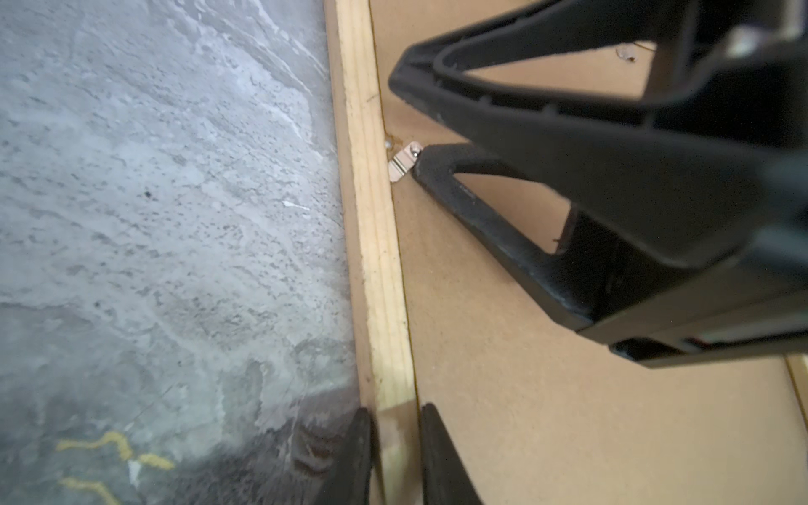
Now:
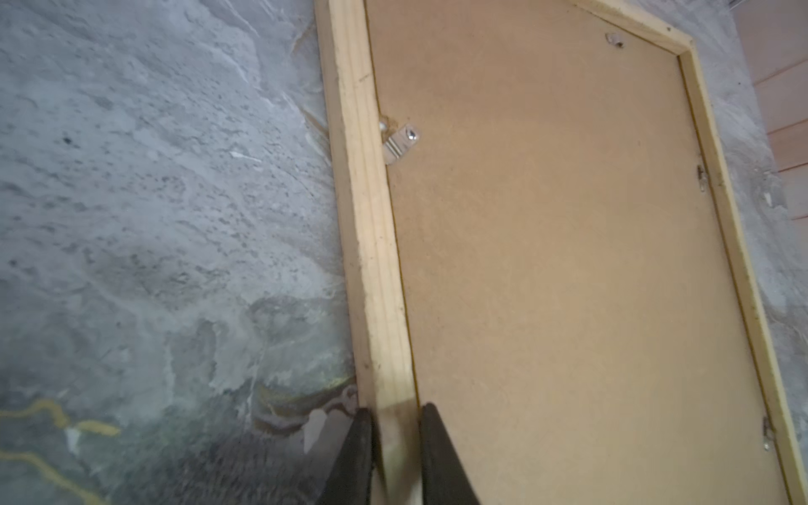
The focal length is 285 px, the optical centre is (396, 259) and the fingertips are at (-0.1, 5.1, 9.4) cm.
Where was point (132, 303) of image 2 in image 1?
[192, 343]
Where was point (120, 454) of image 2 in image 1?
[173, 488]
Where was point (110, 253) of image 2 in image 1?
[176, 296]
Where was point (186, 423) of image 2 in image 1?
[232, 460]
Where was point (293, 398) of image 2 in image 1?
[329, 440]
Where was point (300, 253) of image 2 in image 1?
[341, 296]
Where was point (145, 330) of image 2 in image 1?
[202, 368]
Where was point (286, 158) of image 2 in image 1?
[332, 206]
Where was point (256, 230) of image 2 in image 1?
[302, 274]
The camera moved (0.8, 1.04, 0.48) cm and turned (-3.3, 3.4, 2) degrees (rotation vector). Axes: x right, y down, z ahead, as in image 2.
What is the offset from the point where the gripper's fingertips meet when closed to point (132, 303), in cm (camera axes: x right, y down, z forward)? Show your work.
Same point in image 1: (192, 343)
Lens distortion: small
Corrected for the turn = (192, 343) rotated by (3.3, -3.4, -2) degrees = (172, 336)
Parallax in x = 172 - 132 = 40 px
Pixels from centre = 172 - 396 = -224 px
Depth = (focal length × move right - pixels from centre × move ahead) / parallax = (285 × 0.8 - (-224) × 0.48) / 40 = (228 - (-107.52)) / 40 = 335.52 / 40 = 8.4 cm
Right of the camera = (x - centre x) × depth / focal length = (132 - 396) × 8.4 / 285 = -7.8 cm
Down from the camera = (y - centre y) × depth / focal length = (303 - 259) × 8.4 / 285 = 1.3 cm
Offset = (right, down, depth) - fingertips = (-7.8, 1.3, 8.4) - (-0.1, 5.1, 9.4) = (-7.7, -3.8, -1.0) cm
Between the fingers? no
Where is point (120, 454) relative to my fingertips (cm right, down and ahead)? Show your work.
Same point in image 1: (173, 488)
Lens distortion: small
Corrected for the turn = (173, 488) rotated by (3.3, -3.4, -2) degrees = (163, 480)
Parallax in x = 163 - 120 = 43 px
Pixels from centre = 163 - 396 = -233 px
Depth = (focal length × move right - pixels from centre × move ahead) / parallax = (285 × 0.8 - (-233) × 0.48) / 43 = (228 - (-111.84)) / 43 = 339.84 / 43 = 7.9 cm
Right of the camera ≈ -7.7 cm
Down from the camera ≈ 5.1 cm
Offset = (right, down, depth) - fingertips = (-7.7, 5.1, 7.9) - (-0.1, 5.1, 9.4) = (-7.6, 0.0, -1.5) cm
Between the fingers? no
